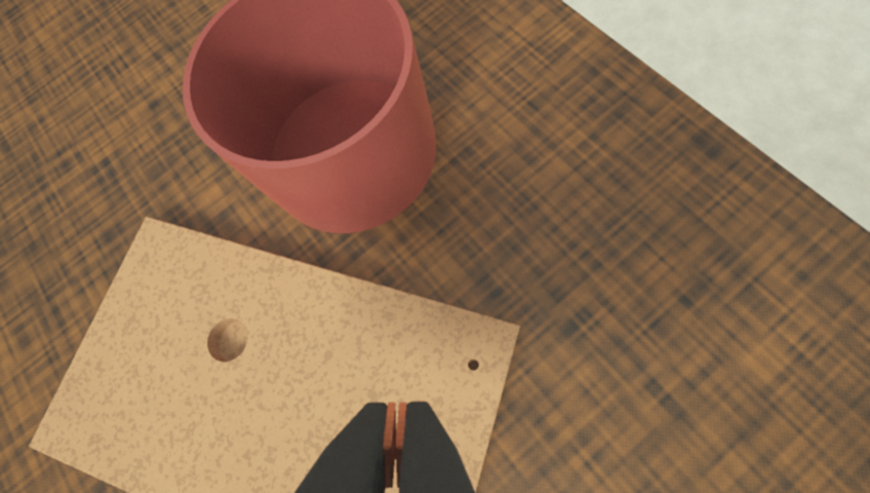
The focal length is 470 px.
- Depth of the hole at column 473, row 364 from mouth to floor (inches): 0.3 inches
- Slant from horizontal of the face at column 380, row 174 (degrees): 90 deg
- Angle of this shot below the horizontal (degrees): 70 deg
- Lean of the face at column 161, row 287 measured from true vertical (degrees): 90 deg
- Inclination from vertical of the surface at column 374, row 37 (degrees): 1 deg
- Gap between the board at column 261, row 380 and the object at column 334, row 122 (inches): 0.7 inches
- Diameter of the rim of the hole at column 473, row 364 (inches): 0.2 inches
